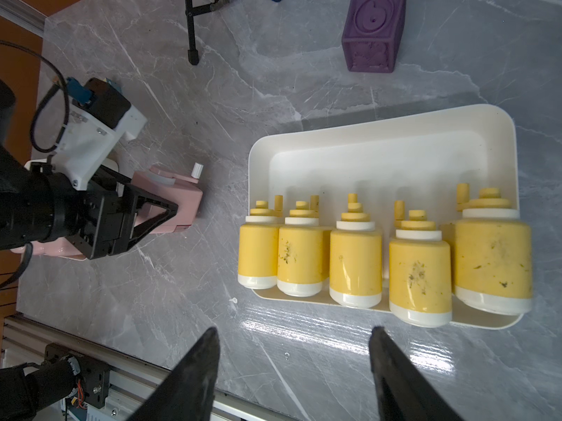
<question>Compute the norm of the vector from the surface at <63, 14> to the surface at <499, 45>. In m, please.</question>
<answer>Straight line: 0.905 meters.</answer>
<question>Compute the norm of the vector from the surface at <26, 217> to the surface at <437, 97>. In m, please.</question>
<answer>Straight line: 0.402 meters.</answer>
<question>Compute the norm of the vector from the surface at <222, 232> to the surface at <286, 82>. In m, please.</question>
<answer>Straight line: 0.226 meters.</answer>
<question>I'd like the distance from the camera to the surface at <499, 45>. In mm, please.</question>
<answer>Roughly 230 millimeters.</answer>
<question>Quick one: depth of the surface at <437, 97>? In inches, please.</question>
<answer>I'd say 9.9 inches.</answer>
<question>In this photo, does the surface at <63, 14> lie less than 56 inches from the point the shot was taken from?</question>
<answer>Yes.</answer>
